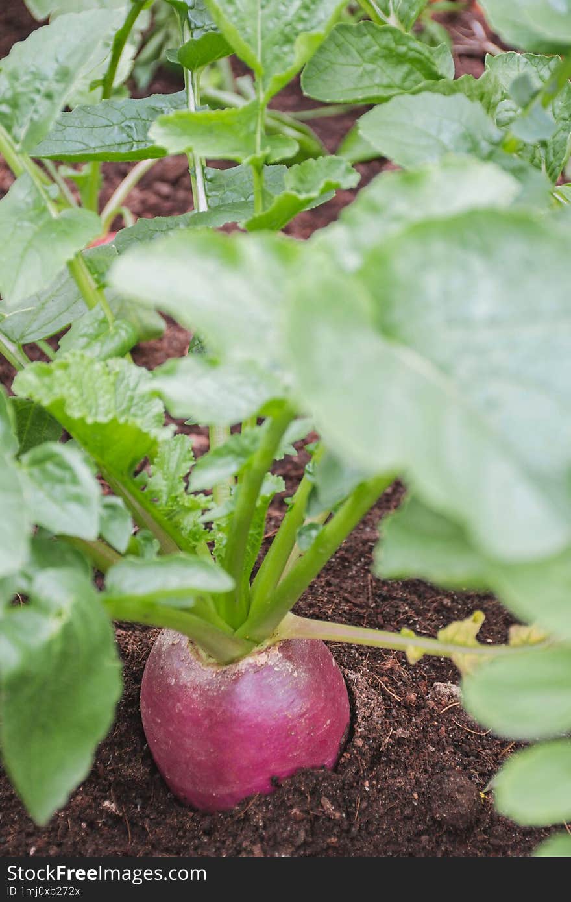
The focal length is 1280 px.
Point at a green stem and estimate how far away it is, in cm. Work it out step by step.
Pixel: (388, 638)
Opposite edges: (279, 627), (550, 643)
Apparent span = sqrt((550 - 279)**2 + (643 - 627)**2) = 271 px
Physical span ~ 9.5 cm
Distance = focal length * physical span / apparent span = 1280 * 9.5 / 271 = 44.9 cm
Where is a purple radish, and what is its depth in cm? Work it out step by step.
Pixel: (240, 718)
Opposite edges: (145, 731), (348, 703)
Apparent span = sqrt((348 - 145)**2 + (731 - 703)**2) = 205 px
Physical span ~ 7.8 cm
Distance = focal length * physical span / apparent span = 1280 * 7.8 / 205 = 48.7 cm
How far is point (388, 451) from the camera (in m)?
0.297
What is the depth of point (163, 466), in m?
0.457
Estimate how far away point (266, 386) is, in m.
0.365
